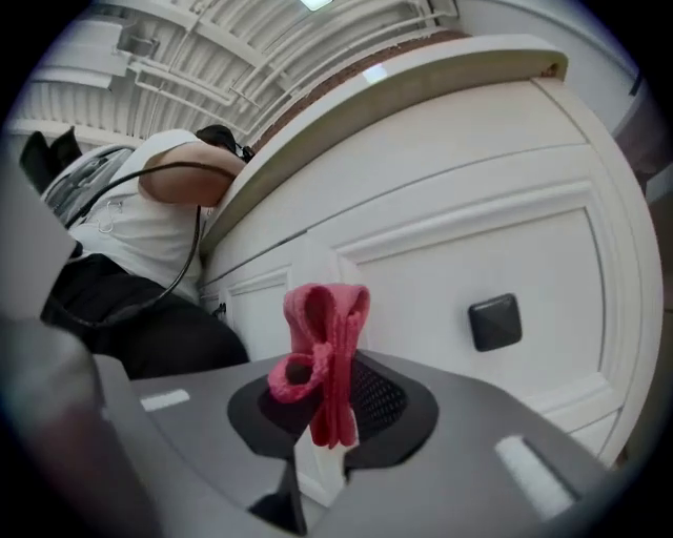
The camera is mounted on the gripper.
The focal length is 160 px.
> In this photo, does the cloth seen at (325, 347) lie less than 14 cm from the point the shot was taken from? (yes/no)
yes
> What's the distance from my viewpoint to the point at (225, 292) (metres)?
approximately 0.299 m
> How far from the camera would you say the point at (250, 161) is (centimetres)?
approximately 20.1 cm
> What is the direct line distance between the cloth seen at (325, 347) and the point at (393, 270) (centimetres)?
approximately 7.3 cm
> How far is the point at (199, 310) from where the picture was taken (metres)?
approximately 0.213 m
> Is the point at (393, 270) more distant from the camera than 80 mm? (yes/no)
yes
